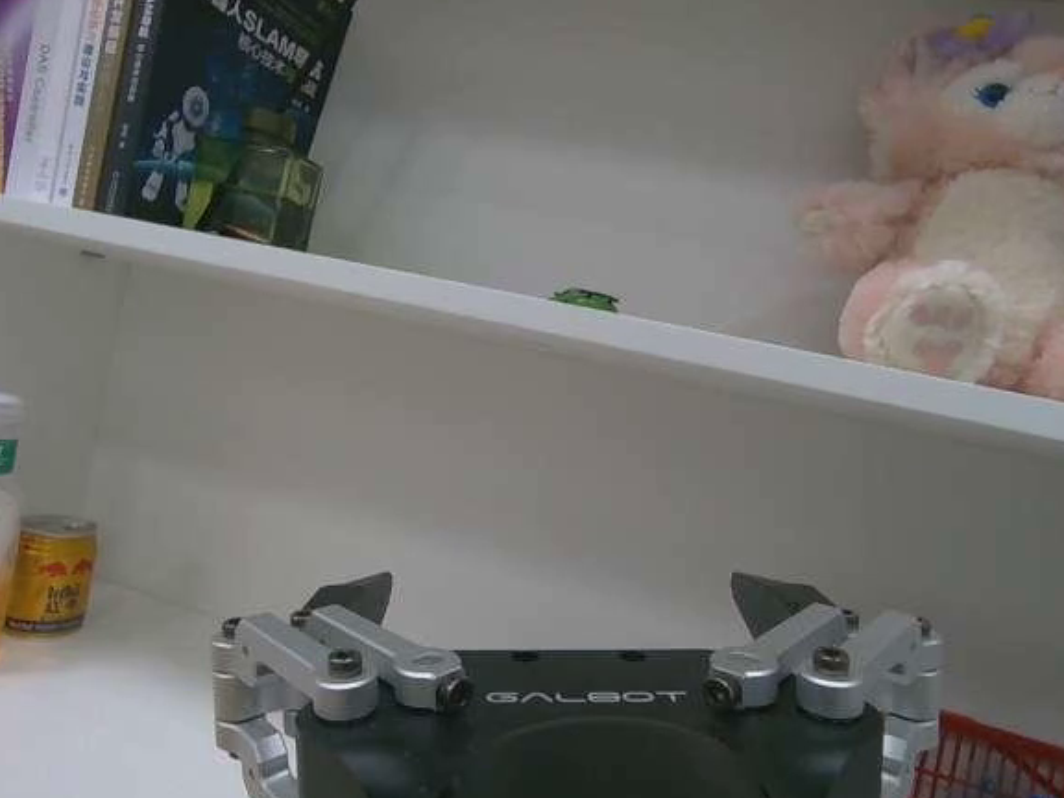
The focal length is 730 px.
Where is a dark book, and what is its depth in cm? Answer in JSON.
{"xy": [229, 41], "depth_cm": 58.0}
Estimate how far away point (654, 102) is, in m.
0.62
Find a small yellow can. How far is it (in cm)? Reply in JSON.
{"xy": [56, 549], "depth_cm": 59.8}
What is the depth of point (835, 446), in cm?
59.1
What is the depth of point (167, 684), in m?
0.58
